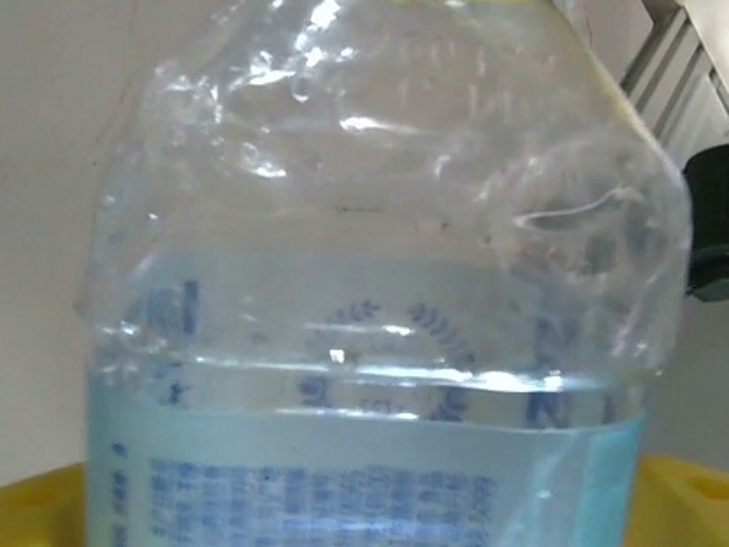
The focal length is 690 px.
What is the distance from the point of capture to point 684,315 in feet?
1.91

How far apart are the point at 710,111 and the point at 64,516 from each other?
72.1cm

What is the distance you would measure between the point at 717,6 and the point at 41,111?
2.045 ft

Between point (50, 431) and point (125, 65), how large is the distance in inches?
6.15

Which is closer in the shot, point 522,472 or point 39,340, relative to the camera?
point 522,472

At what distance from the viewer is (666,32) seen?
0.63 m

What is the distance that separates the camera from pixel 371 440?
0.257 ft

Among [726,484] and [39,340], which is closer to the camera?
[726,484]

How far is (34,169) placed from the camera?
0.27 m

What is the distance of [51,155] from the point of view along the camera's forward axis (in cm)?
27.5

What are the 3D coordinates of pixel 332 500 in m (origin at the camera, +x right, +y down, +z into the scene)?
(-0.004, 0.025, 0.079)

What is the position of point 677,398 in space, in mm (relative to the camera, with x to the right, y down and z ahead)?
(252, 100, 562)

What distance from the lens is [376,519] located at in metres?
0.08

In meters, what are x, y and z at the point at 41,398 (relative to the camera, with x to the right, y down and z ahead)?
(-0.123, 0.047, 0.264)

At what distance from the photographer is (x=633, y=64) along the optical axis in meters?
0.59

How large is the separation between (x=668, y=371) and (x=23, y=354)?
48.0cm

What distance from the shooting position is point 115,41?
0.30m

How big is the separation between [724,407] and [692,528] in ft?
2.00

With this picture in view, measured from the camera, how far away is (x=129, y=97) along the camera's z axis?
0.981 feet

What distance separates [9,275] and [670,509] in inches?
9.86
